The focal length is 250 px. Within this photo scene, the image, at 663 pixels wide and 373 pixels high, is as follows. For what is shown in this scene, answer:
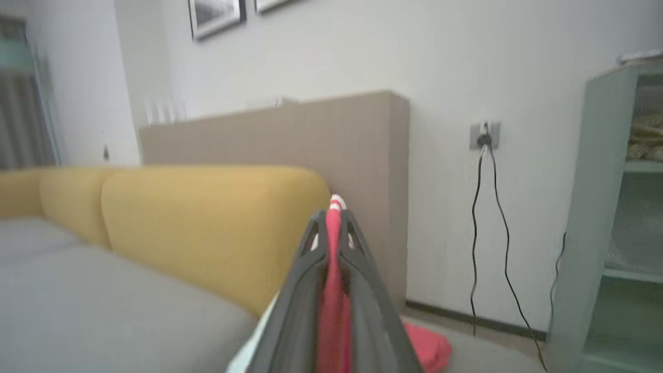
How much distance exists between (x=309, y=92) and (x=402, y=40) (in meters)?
0.435

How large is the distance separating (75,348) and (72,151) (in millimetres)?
2165

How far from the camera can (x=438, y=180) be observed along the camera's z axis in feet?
3.285

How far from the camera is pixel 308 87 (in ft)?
3.731

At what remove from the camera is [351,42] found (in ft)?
3.297

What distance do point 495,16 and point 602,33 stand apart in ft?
0.987

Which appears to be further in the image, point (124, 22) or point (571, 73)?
point (124, 22)

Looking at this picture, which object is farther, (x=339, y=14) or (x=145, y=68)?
(x=145, y=68)

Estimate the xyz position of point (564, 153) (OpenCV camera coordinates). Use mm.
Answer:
(756, -145, 789)

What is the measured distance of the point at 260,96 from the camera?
1263 millimetres

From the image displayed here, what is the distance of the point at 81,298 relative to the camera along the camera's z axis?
1.932 ft

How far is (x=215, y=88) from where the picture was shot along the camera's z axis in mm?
1382

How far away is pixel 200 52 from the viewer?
1.370 meters

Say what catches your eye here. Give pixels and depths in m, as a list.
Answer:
- plug (484, 135): 0.851 m
- white wall (362, 52): 0.997 m
- pale green shelf (611, 207): 0.542 m

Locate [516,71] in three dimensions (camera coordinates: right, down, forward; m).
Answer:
(0.606, -0.416, 0.801)

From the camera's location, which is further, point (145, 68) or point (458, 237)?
point (145, 68)

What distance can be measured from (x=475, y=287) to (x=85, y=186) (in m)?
1.776

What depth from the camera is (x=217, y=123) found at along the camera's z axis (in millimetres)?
1055
